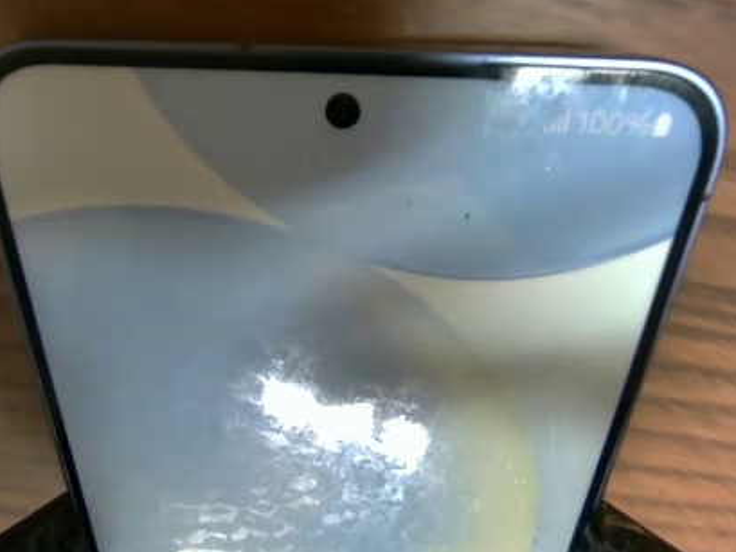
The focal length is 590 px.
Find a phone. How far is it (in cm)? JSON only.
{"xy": [348, 243], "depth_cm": 6.3}
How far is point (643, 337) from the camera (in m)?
0.07
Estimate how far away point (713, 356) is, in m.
0.09
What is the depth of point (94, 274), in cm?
6.5
